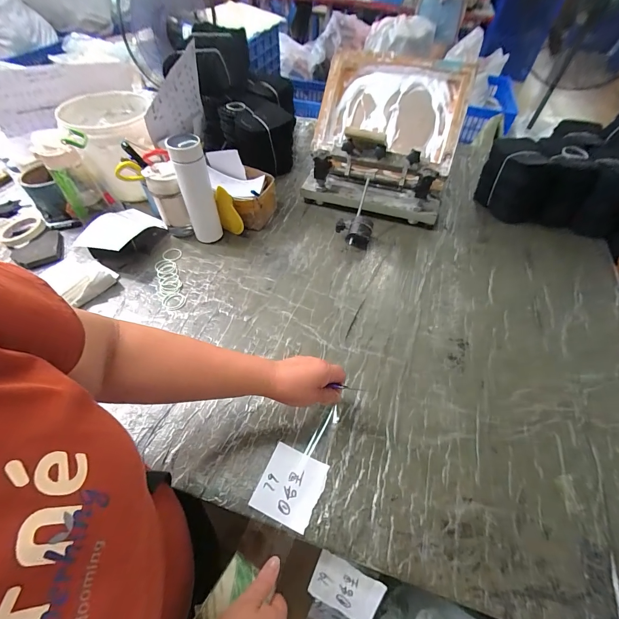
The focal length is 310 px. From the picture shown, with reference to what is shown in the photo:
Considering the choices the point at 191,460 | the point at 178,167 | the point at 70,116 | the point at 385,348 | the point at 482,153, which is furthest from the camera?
the point at 482,153

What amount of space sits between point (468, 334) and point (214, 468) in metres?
0.510

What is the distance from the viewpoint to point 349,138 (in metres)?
0.726

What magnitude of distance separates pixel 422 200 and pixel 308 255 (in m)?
0.311

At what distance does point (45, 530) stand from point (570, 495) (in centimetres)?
58.8

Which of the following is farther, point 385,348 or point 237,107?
point 237,107

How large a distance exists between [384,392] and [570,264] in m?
0.572

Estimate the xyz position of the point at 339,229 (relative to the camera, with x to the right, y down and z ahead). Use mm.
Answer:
(74, -197, 757)

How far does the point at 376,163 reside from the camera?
2.505ft

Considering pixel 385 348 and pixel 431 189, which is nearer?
pixel 385 348

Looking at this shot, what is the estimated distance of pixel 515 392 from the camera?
0.522 metres

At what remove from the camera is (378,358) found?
1.883 ft

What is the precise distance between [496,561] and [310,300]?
49.8 centimetres

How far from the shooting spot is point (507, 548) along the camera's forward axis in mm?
390

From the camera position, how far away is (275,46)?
155.5 cm

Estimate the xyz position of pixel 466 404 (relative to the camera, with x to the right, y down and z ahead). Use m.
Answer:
(0.265, 0.160, 0.508)

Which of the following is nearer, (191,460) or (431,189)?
(191,460)

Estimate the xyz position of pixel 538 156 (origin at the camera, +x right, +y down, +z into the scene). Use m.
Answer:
(0.541, -0.362, 0.713)

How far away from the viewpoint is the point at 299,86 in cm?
223.7

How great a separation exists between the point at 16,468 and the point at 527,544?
0.541m

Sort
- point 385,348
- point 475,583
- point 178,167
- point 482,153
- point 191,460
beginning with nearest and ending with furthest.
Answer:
point 475,583 → point 191,460 → point 385,348 → point 178,167 → point 482,153

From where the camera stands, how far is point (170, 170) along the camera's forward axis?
2.221 ft

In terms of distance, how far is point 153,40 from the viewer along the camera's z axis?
3.672ft
